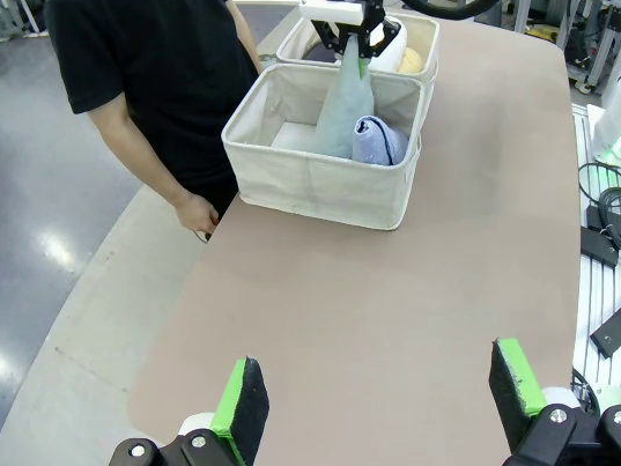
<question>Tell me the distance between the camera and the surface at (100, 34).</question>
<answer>About 582 millimetres.</answer>
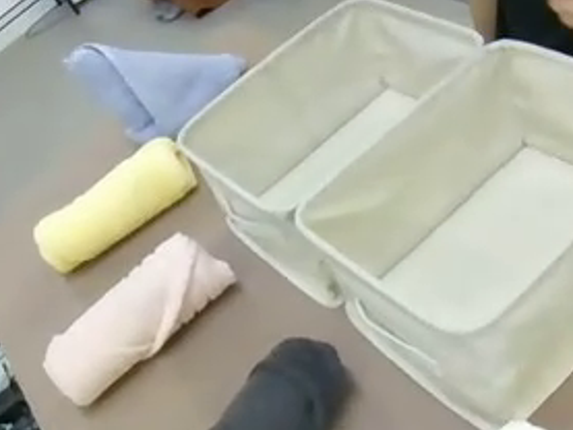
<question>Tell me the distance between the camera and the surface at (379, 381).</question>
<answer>About 660 millimetres.</answer>
